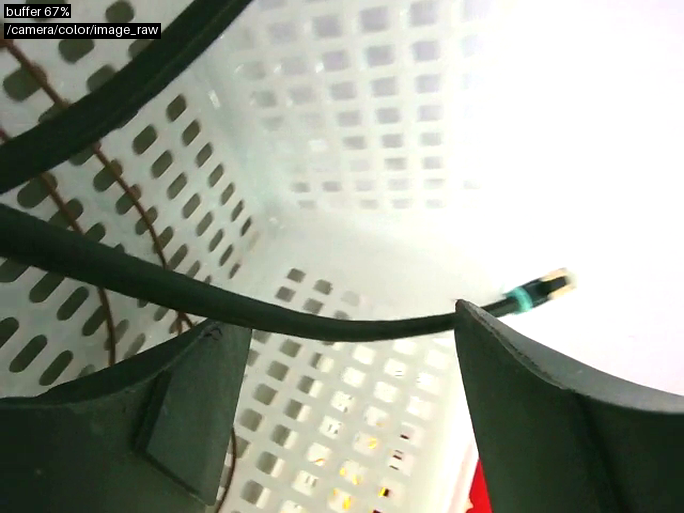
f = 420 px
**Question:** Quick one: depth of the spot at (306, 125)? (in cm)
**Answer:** 14.9 centimeters.

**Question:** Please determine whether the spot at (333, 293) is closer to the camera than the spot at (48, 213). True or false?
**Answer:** False.

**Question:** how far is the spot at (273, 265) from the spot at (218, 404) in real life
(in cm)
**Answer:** 8.0 centimeters.

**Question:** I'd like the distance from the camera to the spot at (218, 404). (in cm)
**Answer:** 11.3 centimeters.

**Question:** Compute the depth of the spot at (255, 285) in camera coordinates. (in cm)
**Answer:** 17.9 centimeters.

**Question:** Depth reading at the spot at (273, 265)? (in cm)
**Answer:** 18.5 centimeters.

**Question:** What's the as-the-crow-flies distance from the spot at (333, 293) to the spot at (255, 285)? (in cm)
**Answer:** 3.4 centimeters.

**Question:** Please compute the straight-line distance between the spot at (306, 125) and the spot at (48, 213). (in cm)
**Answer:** 8.4 centimeters.

